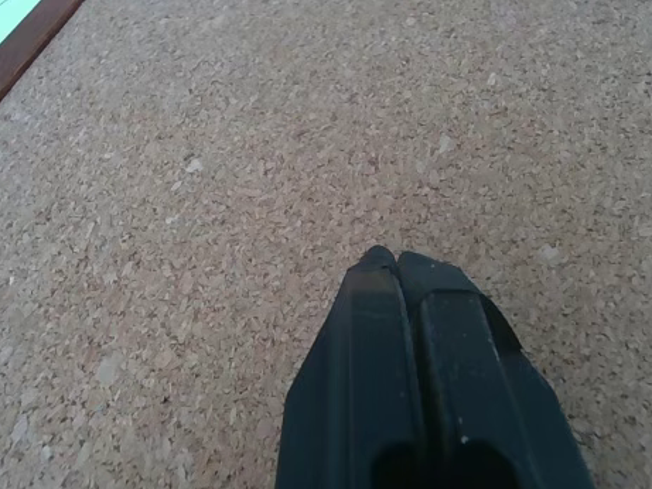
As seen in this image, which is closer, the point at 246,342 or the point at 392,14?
the point at 246,342

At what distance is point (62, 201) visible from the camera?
14.3 centimetres

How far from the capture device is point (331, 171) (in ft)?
0.42

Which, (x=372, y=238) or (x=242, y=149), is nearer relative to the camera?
(x=372, y=238)

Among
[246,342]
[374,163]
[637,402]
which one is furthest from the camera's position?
[374,163]

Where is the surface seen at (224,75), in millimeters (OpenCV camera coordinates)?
(-29, -49, 160)

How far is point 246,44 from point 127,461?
0.12 m

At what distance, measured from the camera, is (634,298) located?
96 millimetres

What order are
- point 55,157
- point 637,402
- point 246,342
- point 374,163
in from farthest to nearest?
point 55,157, point 374,163, point 246,342, point 637,402

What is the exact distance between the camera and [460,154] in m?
0.12

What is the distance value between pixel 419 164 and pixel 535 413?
0.229ft

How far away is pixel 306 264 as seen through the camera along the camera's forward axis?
0.12 metres

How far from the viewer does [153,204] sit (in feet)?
0.44

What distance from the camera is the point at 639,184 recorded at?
0.358 ft

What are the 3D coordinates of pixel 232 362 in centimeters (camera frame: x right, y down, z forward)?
(-1.7, 2.2, 10.6)

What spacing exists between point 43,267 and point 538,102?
12.2 cm

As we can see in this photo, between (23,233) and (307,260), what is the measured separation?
75 mm

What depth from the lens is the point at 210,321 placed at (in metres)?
0.11

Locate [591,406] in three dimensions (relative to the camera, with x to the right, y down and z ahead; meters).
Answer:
(0.042, 0.026, 0.087)

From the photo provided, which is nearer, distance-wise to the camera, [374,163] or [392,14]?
[374,163]

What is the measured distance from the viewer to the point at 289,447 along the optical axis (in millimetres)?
70

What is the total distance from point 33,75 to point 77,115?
1.34 inches

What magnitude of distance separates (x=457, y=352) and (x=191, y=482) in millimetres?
53
